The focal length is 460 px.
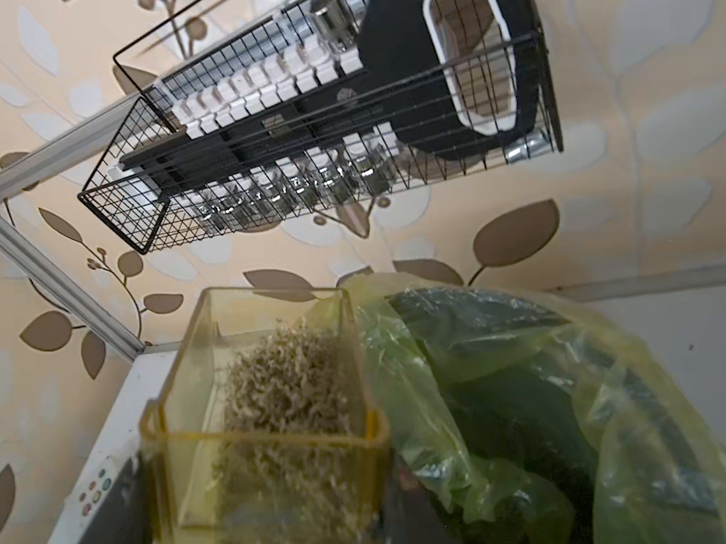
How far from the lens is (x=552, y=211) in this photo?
0.555 meters

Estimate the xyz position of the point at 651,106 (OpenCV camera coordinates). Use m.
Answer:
(0.249, -0.141, 0.462)

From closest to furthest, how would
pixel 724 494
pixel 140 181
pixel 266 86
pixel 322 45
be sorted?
pixel 724 494 → pixel 322 45 → pixel 266 86 → pixel 140 181

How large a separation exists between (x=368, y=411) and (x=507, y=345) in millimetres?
181

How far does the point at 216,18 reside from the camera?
42.1cm

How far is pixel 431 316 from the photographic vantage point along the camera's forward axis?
30.1 centimetres

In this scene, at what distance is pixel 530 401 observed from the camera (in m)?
0.310

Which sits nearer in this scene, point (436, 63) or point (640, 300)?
point (436, 63)

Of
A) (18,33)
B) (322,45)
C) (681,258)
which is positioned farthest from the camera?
(681,258)

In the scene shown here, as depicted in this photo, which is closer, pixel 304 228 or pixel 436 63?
pixel 436 63

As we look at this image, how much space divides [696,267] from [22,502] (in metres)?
0.992

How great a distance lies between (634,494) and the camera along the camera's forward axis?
0.694ft

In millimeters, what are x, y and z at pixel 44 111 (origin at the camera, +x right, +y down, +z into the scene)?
(-424, -199, 525)

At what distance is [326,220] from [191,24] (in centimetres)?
27.5

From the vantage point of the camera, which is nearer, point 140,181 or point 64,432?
point 140,181

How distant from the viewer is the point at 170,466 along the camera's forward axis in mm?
91

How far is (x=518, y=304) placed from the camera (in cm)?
27.5

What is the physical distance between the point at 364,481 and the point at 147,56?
0.503 m

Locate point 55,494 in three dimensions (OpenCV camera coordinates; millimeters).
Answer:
(-546, 371, 753)

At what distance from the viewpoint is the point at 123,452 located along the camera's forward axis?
0.746 meters

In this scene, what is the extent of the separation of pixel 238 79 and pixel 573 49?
11.77 inches

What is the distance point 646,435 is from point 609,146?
349mm

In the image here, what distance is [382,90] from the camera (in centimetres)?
28.4
